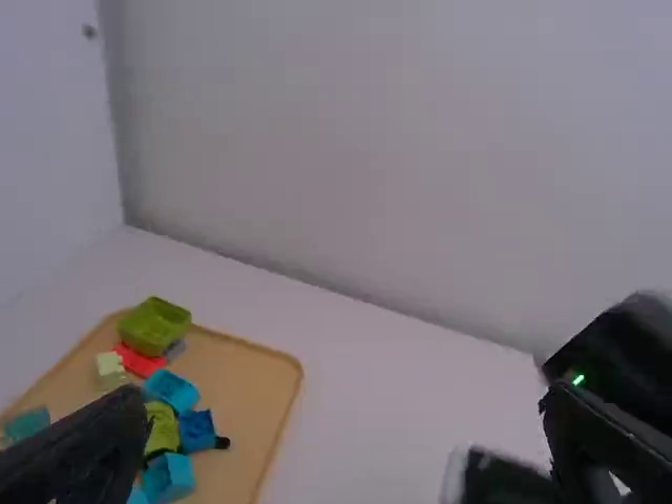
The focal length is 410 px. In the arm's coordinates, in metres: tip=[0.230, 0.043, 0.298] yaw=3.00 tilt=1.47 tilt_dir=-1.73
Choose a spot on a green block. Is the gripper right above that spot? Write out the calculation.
Green block: pixel (164, 436)
Going straight down, the gripper lands: below the image
Gap right in the image ≈ -0.123 m
Gap up in the image ≈ 0.182 m
Image right, in the arm's axes = (cos(yaw), sin(yaw)) = (cos(3.00), sin(3.00)) = (-0.990, 0.141)
Image up, in the arm's axes = (-sin(yaw), cos(yaw)) = (-0.141, -0.990)
Move = gap right × image right + gap up × image up = -0.123 × (-0.990, 0.141) + 0.182 × (-0.141, -0.990) = (0.096, -0.198) m
New position = tip + move = (0.230, 0.043) + (0.096, -0.198) = (0.326, -0.155) m
Distance to move = √(0.096² + (-0.198)²) = 0.220 m
Lined up (within 0.02 m)? 0.220 ≥ 0.02, so no
